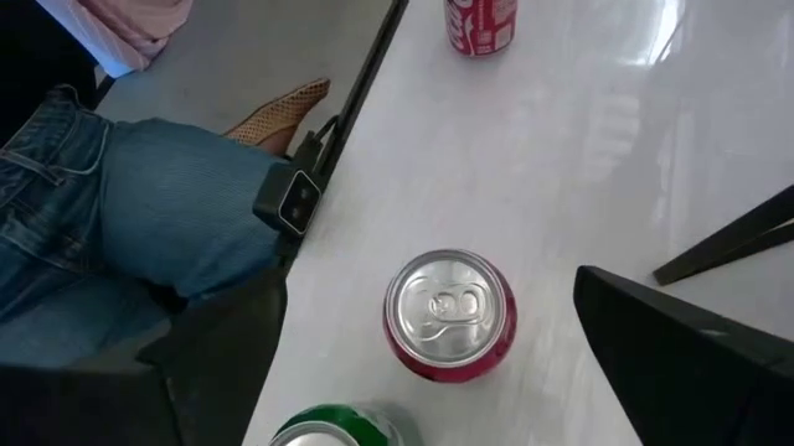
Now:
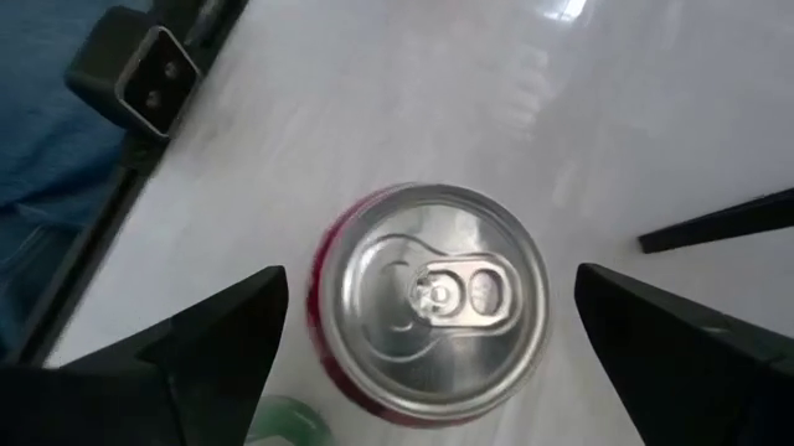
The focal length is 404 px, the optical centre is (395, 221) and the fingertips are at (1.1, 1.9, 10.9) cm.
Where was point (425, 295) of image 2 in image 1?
[436, 305]
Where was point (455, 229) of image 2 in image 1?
[452, 272]
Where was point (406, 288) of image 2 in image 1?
[427, 303]
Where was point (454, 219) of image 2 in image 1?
[452, 267]
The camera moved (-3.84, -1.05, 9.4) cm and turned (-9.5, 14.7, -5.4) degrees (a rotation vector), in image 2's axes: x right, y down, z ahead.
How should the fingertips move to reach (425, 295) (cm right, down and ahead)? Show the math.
Match in image 1: (436, 305)
Lens distortion: small
Corrected for the turn = (436, 305) rotated by (9.5, -14.7, 5.4) degrees = (327, 236)
Parallax in x = 327 − 425 = -98 px
Pixels from centre = 327 − 395 = -68 px
Depth = (focal length × move right − pixels from centre × move ahead) / parallax = (404 × (-3.84) − (-68) × 9.4) / (-98) = (-1551.36 − (-639.2)) / (-98) = -912.16 / (-98) = 9.3 cm
Right of the camera = (x − centre x) × depth / focal length = (425 − 395) × 9.3 / 404 = 0.7 cm
Down from the camera = (y − centre y) × depth / focal length = (295 − 221) × 9.3 / 404 = 1.7 cm
Offset = (right, down, depth) − fingertips = (0.7, 1.7, 9.3) − (1.1, 1.9, 10.9) = (-0.4, -0.2, -1.6) cm
Would closing now pinch that exact spot? yes
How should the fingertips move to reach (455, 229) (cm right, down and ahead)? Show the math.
Match in image 1: (452, 272)
Lens distortion: small
Corrected for the turn = (452, 272) rotated by (9.5, -14.7, 5.4) degrees = (346, 205)
Parallax in x = 346 − 455 = -109 px
Pixels from centre = 346 − 395 = -49 px
Depth = (focal length × move right − pixels from centre × move ahead) / parallax = (404 × (-3.84) − (-49) × 9.4) / (-109) = (-1551.36 − (-460.6)) / (-109) = -1090.76 / (-109) = 10.0 cm
Right of the camera = (x − centre x) × depth / focal length = (455 − 395) × 10.0 / 404 = 1.5 cm
Down from the camera = (y − centre y) × depth / focal length = (229 − 221) × 10.0 / 404 = 0.2 cm
Offset = (right, down, depth) − fingertips = (1.5, 0.2, 10.0) − (1.1, 1.9, 10.9) = (0.4, -1.7, -0.9) cm
Would closing now pinch that exact spot? no
